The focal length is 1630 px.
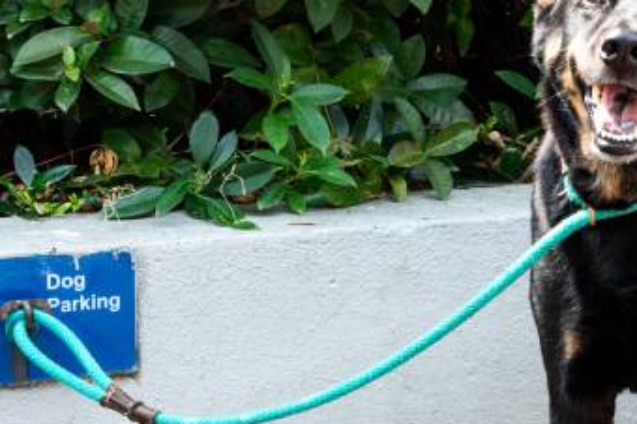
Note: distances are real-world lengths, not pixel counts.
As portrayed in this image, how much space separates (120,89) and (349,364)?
853 mm

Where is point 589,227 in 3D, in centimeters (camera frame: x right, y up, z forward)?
(51, -3, 303)

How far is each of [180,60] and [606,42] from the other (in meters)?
1.58

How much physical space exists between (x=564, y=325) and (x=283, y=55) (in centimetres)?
130

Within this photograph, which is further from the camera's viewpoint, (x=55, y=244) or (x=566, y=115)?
(x=55, y=244)

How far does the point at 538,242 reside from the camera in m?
3.10

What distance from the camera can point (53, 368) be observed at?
136 inches

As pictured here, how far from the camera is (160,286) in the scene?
3.74 meters

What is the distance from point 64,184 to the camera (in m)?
4.07

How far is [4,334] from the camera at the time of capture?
11.8 ft

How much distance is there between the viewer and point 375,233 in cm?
390

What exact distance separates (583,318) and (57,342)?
49.0 inches

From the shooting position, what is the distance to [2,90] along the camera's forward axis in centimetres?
407

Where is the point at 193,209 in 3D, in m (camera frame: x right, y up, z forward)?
(-0.30, 0.01, 3.93)

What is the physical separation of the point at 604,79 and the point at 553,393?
0.68m

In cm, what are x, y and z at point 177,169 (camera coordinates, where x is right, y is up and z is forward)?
(-35, 10, 404)

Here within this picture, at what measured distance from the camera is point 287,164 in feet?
13.2

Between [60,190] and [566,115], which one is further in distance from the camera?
[60,190]

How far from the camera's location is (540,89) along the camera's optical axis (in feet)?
10.0

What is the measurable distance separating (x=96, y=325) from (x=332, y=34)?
3.38 feet
